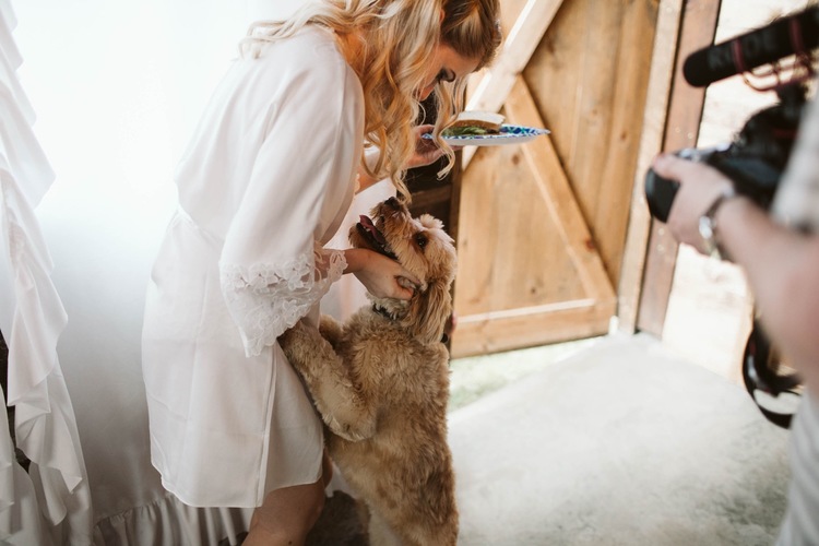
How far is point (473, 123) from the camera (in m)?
2.041
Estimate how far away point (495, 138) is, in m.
1.931
